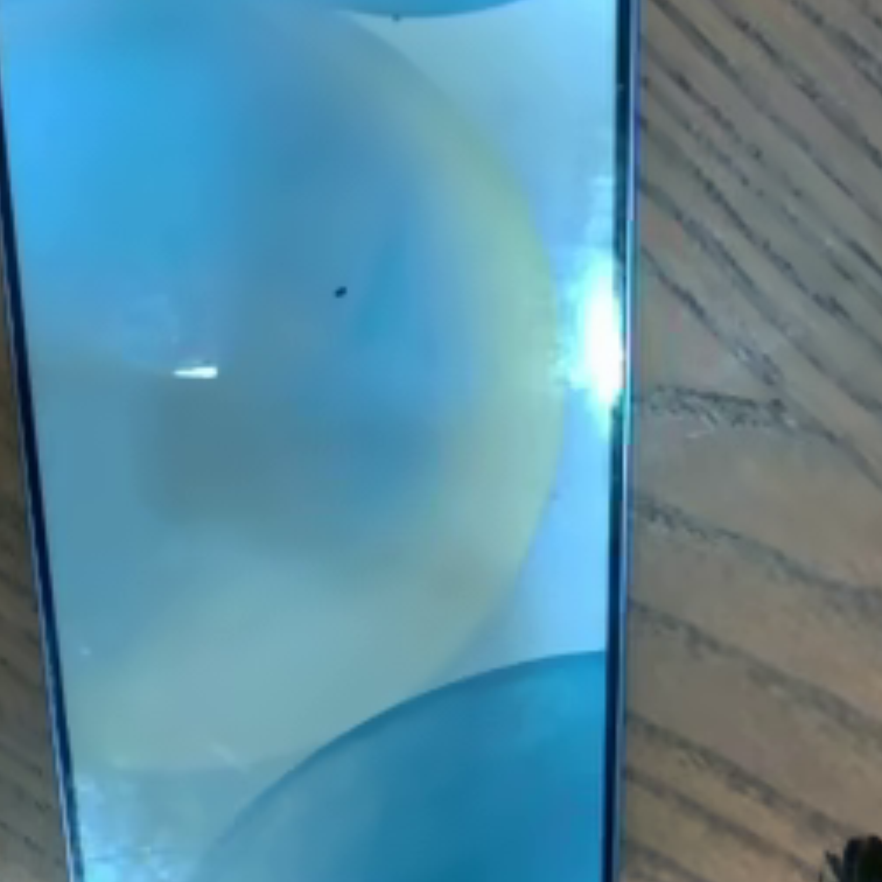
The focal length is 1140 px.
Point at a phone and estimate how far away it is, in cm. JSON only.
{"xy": [309, 71], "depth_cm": 13.1}
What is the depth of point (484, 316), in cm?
13.7
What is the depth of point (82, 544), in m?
0.145
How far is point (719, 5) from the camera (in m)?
0.139
